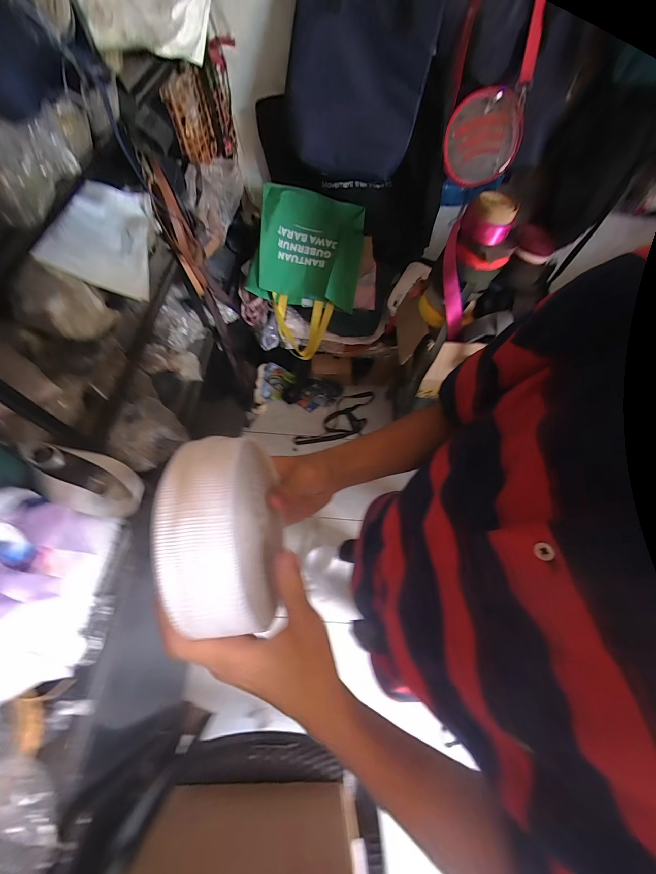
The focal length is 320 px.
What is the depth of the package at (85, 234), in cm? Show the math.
Opposite edges: (31, 253), (149, 293)
Physical span ~ 23.6 cm
Span in pixels = sqrt((149 - 31)**2 + (293 - 253)**2) = 125 px
Depth = focal length * physical span / span in pixels = 320 * 23.6 / 125 = 60.4 cm
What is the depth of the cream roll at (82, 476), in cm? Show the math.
Opposite edges: (22, 456), (144, 486)
Physical span ~ 21.7 cm
Span in pixels = sqrt((144 - 22)**2 + (486 - 456)**2) = 126 px
Depth = focal length * physical span / span in pixels = 320 * 21.7 / 126 = 55.1 cm
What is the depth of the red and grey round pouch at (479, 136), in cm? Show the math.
Opposite edges: (483, 87), (482, 187)
Physical span ~ 28.8 cm
Span in pixels = sqrt((483 - 482)**2 + (187 - 87)**2) = 100 px
Depth = focal length * physical span / span in pixels = 320 * 28.8 / 100 = 92.2 cm
